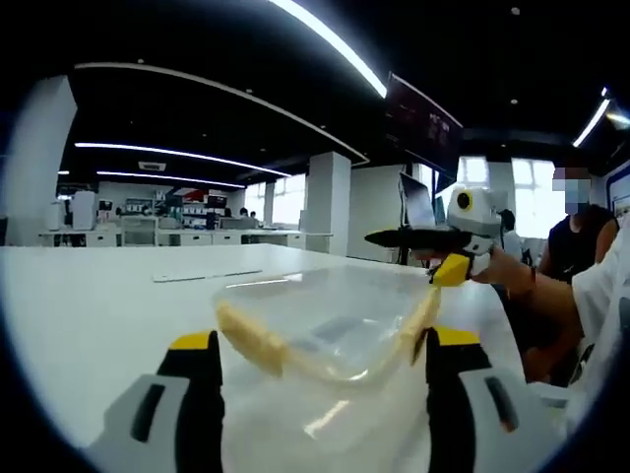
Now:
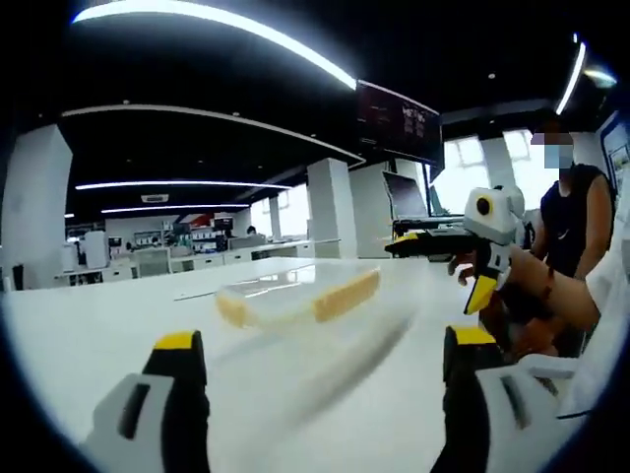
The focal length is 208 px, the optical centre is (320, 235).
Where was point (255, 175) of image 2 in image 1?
[256, 158]
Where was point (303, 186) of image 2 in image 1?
[302, 176]
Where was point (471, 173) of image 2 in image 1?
hidden
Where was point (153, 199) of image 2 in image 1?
[149, 167]
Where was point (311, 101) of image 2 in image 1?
[327, 91]
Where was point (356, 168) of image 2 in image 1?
[359, 166]
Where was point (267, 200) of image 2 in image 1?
[263, 184]
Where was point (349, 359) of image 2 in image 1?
[403, 395]
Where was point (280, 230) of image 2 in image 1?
[272, 216]
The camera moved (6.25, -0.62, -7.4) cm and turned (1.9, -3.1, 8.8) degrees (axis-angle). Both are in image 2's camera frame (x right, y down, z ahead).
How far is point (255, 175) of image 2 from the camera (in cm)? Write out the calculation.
In image 1: (256, 158)
Lens distortion: too large to triangulate
Estimated depth ≈ 522.4 cm
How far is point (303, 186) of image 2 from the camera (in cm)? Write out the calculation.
In image 1: (302, 176)
Lens distortion: small
Without the rotation = (302, 176) rotated by (-1.9, 3.1, -8.8) degrees = (305, 186)
Disparity in x = 305 - 303 = 2 px, too small to triangulate
Estimated depth ≈ 559.4 cm
